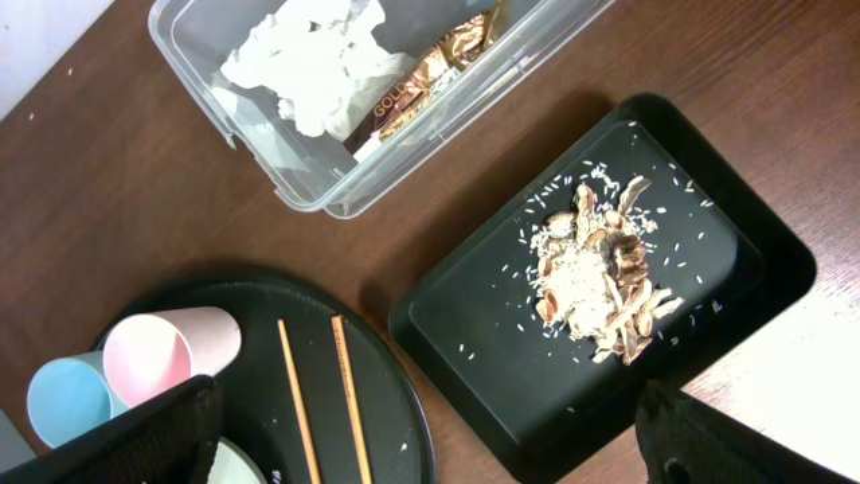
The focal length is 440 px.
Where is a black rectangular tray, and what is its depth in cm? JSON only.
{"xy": [544, 404], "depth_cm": 36.9}
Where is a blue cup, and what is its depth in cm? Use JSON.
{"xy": [73, 402], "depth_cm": 37.1}
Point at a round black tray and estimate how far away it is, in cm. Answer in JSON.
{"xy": [261, 296], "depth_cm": 40.0}
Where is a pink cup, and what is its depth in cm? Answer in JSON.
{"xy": [168, 344], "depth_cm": 35.2}
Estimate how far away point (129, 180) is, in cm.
42.7
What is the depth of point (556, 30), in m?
0.353
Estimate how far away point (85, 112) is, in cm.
43.5
